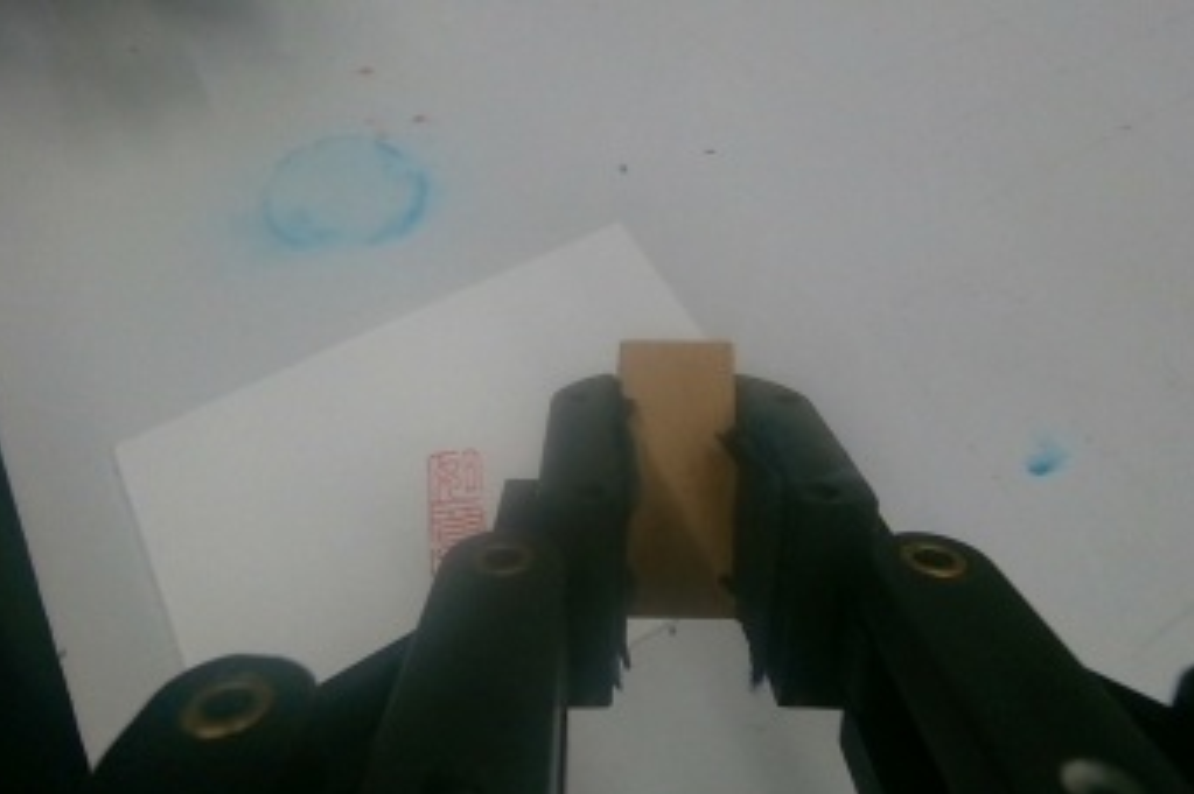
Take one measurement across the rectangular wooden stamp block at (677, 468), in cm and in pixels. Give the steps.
Actual size: about 3.7 cm
Edge pixels: (677, 341), (677, 617)
Size in pixels = 617 - 341 = 276 px
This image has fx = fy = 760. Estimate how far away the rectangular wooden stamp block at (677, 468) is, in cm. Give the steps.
Depth = focal length * actual size / size in pixels = 760 * 3.7 / 276 = 10.2 cm
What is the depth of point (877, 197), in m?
0.234
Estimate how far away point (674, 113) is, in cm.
24.6
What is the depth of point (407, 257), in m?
0.216
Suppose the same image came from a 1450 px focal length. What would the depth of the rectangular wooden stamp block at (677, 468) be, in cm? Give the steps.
Depth = focal length * actual size / size in pixels = 1450 * 3.7 / 276 = 19.4 cm
